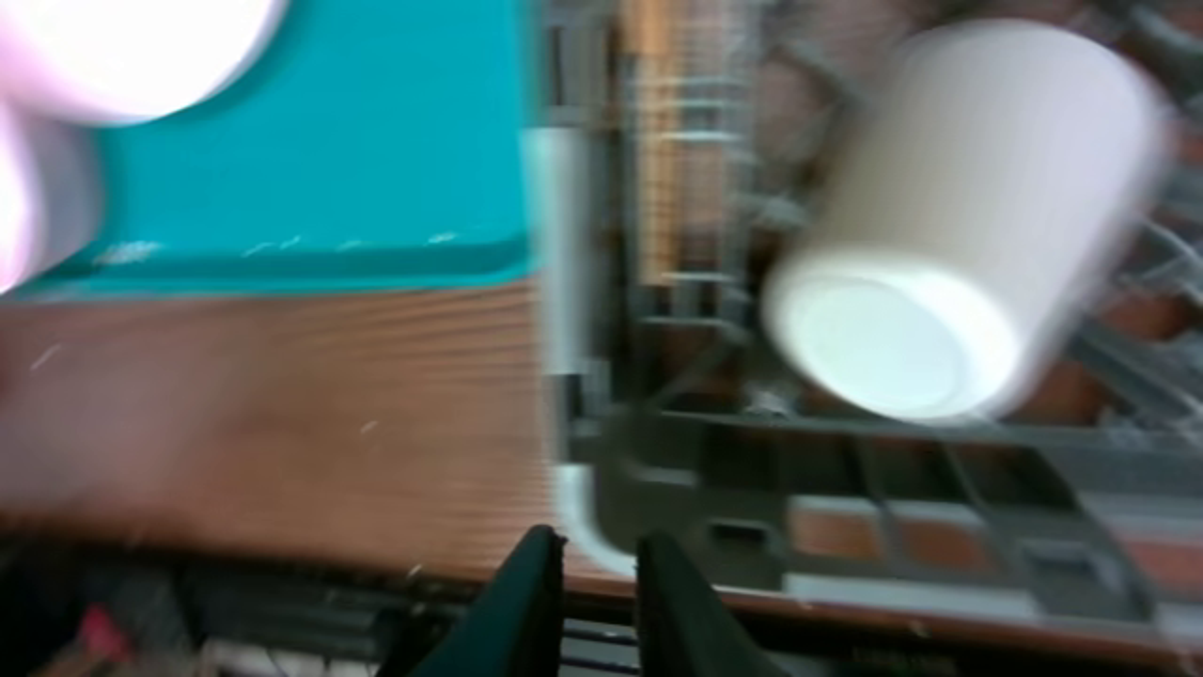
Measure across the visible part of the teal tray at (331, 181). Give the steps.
True size ≈ 11.0 cm
Opposite edges: (277, 36), (281, 292)
Size in the image = √((281 - 277)² + (292 - 36)²) = 256 px
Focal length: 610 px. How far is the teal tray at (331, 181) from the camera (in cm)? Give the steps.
Depth = focal length · true size / size in the image = 610 · 11.0 / 256 = 26.2 cm
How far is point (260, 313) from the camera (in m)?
0.310
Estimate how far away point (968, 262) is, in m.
0.134
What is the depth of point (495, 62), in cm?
24.1
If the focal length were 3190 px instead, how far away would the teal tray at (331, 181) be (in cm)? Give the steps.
Depth = focal length · true size / size in the image = 3190 · 11.0 / 256 = 137.1 cm
